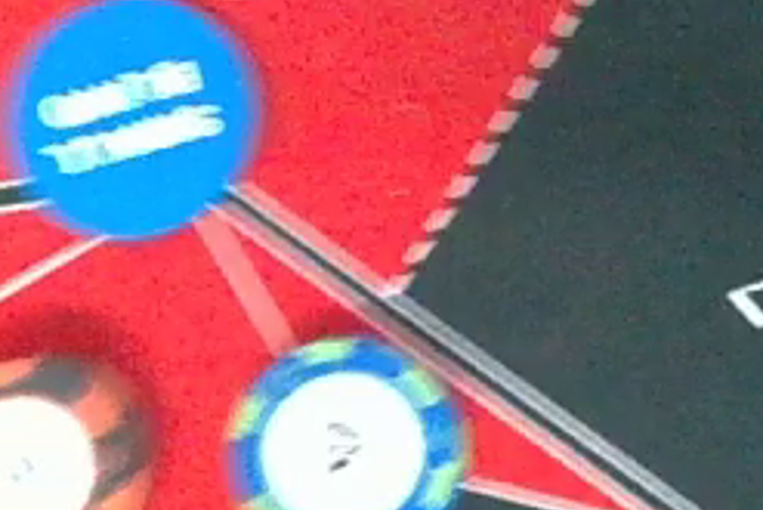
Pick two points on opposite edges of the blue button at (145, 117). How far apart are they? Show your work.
True size ≈ 5.0 cm
Opposite edges: (7, 117), (254, 117)
Size in the image = 254 − 7 = 247 px
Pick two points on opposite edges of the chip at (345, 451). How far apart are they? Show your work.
True size ≈ 4.3 cm
Opposite edges: (230, 451), (464, 451)
Size in the image = 464 − 230 = 234 px
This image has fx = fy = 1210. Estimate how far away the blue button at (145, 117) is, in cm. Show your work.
Depth = focal length × true size ÷ size in the image = 1210 × 5.0 ÷ 247 = 24.5 cm
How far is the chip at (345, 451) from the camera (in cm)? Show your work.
Depth = focal length × true size ÷ size in the image = 1210 × 4.3 ÷ 234 = 22.2 cm
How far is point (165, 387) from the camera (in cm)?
23.4
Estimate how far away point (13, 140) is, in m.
0.243
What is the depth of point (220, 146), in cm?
23.7
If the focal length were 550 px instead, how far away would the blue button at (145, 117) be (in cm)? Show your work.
Depth = focal length × true size ÷ size in the image = 550 × 5.0 ÷ 247 = 11.1 cm
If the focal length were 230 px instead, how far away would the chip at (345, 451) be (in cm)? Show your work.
Depth = focal length × true size ÷ size in the image = 230 × 4.3 ÷ 234 = 4.2 cm
